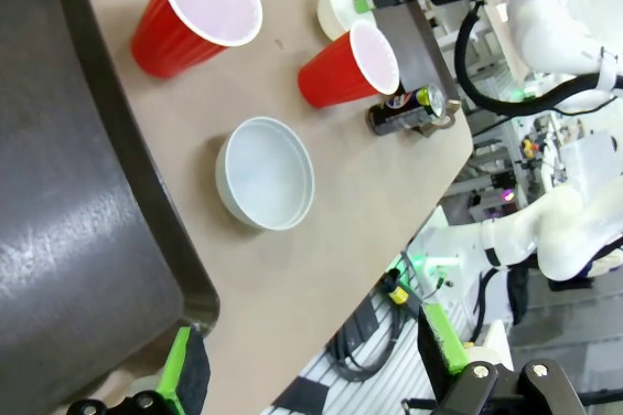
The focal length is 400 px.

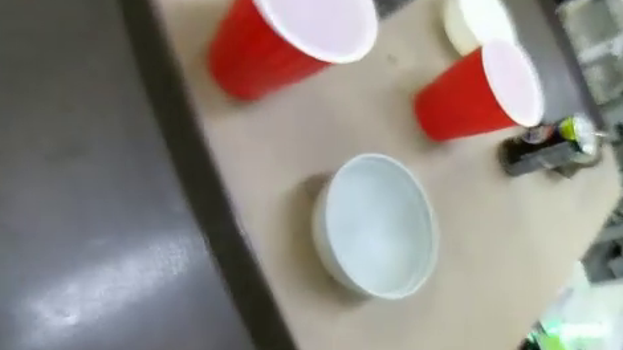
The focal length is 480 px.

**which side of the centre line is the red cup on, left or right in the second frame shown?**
right

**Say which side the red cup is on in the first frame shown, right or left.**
left

